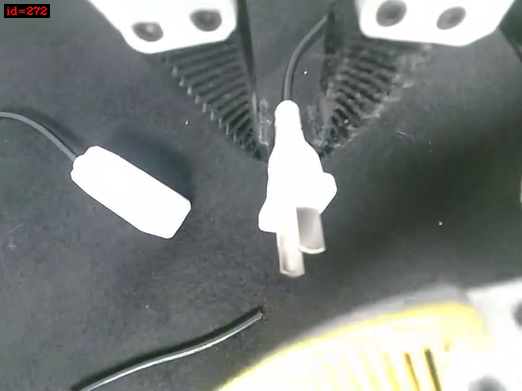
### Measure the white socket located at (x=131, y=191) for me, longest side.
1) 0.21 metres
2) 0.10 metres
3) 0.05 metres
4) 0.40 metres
3

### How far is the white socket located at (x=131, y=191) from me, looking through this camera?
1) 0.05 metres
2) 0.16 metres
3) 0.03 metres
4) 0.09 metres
2

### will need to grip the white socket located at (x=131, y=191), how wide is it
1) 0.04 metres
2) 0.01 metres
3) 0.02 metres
3

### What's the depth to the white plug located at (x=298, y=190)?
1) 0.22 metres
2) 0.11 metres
2

